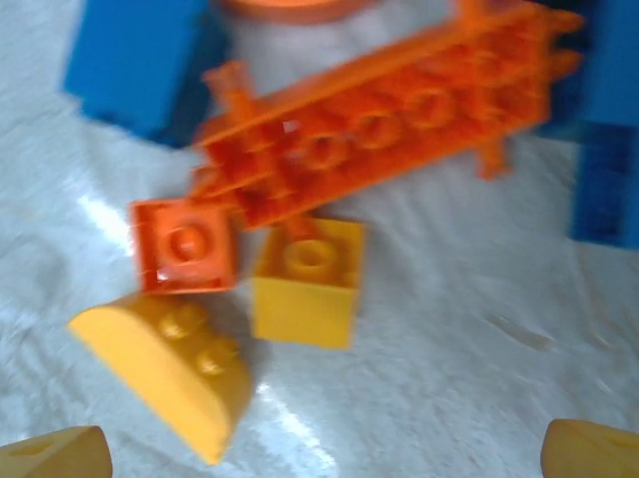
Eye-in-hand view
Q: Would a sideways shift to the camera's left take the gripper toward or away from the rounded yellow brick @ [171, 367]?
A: toward
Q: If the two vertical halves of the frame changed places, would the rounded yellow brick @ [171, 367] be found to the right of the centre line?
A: yes
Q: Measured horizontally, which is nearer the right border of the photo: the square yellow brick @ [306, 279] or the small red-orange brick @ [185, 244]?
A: the square yellow brick
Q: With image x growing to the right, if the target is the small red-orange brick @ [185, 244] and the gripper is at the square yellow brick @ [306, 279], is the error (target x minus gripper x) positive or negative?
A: negative
